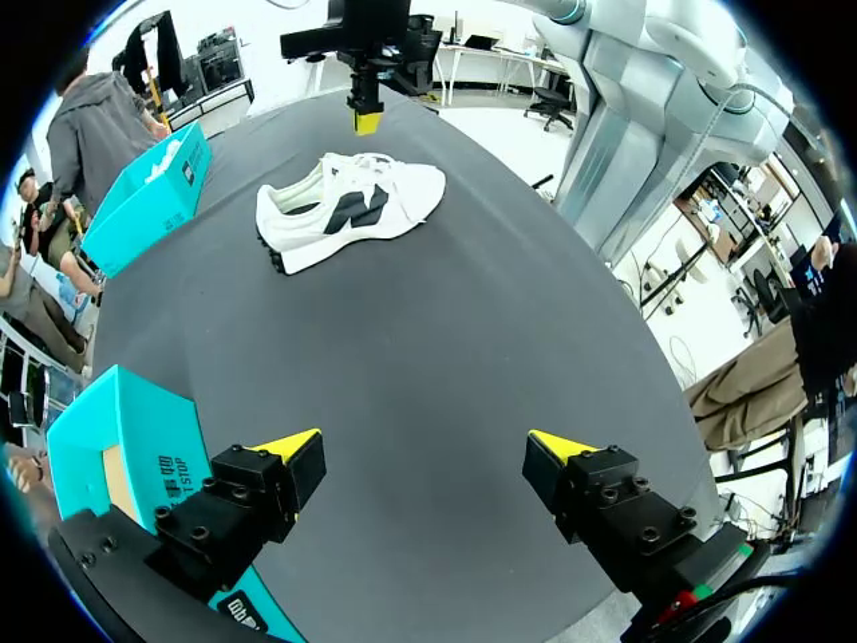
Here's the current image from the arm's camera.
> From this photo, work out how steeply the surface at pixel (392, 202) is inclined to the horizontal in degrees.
54°
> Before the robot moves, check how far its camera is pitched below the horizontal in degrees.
62°
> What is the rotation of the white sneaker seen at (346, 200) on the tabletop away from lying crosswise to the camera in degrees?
26°
